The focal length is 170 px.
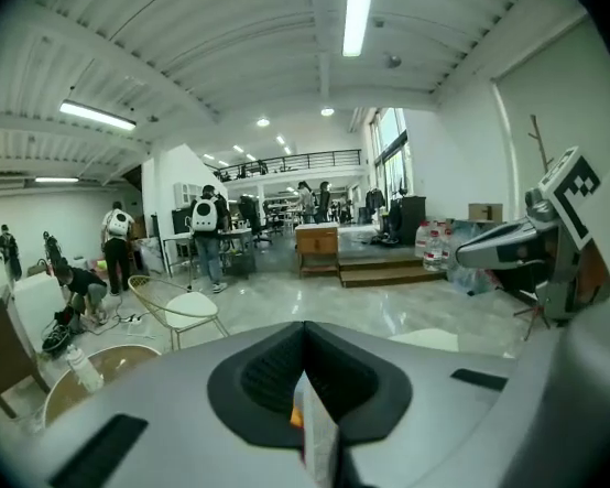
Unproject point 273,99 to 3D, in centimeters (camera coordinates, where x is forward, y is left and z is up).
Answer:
(216.6, 50.0, 234.0)

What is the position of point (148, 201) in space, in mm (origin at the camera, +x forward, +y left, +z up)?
(3024, 3740, 1004)

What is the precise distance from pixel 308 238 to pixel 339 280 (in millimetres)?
741

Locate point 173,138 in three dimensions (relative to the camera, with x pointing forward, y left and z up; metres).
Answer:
(2.479, 2.651, 2.125)

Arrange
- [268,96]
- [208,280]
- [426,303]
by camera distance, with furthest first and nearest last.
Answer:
[208,280]
[268,96]
[426,303]

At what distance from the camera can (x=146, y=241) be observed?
8.786 feet

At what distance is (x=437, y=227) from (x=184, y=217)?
451.8cm

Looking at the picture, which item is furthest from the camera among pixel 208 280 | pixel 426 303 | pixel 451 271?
pixel 208 280

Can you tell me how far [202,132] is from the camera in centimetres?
247.3

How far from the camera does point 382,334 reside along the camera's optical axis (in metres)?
1.181

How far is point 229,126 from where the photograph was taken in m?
2.417

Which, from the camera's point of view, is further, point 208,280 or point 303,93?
point 208,280

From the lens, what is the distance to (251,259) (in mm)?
2858

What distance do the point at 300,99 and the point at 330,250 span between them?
2.453 metres

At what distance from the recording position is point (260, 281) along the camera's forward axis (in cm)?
251.5

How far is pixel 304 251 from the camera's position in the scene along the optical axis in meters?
2.357

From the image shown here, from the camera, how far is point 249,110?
2.295m

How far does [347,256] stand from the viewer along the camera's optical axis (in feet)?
8.719

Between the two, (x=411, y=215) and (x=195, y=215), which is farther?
(x=411, y=215)

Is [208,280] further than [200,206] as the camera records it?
Yes

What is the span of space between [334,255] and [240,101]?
293.2 cm

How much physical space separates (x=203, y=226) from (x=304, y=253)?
56.75 inches

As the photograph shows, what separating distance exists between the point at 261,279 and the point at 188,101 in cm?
290.5
